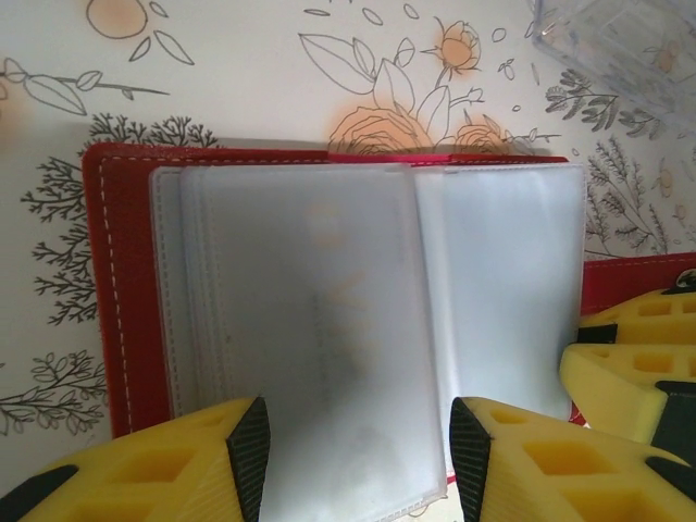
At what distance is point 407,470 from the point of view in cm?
11.6

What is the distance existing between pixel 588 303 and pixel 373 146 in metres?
0.112

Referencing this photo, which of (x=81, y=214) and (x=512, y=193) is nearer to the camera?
(x=81, y=214)

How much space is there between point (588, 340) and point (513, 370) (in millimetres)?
37

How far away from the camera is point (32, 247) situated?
3.50 inches

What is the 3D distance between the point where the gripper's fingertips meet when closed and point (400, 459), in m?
0.031

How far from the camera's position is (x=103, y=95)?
0.315ft

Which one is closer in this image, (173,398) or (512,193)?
(173,398)

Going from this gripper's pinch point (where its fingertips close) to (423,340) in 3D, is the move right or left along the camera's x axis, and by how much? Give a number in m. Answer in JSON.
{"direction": "right", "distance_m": 0.019}

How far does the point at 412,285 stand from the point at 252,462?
6.1 centimetres

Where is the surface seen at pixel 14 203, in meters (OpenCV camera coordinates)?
(-0.071, -0.012, 0.088)

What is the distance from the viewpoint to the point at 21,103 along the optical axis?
89 mm

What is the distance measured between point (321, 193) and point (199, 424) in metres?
0.058

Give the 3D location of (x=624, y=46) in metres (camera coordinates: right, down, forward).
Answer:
(0.125, -0.099, 0.192)

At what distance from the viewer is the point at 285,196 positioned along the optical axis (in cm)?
10.1

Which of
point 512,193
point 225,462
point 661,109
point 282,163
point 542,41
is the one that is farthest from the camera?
point 661,109

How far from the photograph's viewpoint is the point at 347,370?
0.107m

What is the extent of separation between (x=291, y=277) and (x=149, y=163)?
0.041 meters

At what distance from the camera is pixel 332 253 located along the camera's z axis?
0.106 m

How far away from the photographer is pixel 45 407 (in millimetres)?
89

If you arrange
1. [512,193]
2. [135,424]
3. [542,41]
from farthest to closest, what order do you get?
[542,41] → [512,193] → [135,424]

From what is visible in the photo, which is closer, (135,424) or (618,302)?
(135,424)

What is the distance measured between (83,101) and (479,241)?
0.111 metres

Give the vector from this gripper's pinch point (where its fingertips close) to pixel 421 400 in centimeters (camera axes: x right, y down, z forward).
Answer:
(1.8, 0.5, 2.5)

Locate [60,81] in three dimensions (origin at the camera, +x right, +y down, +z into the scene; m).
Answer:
(-0.064, -0.040, 0.092)

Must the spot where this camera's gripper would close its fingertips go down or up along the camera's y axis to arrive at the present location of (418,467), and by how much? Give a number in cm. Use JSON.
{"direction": "down", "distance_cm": 2.3}

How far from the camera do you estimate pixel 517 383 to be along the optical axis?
0.141m
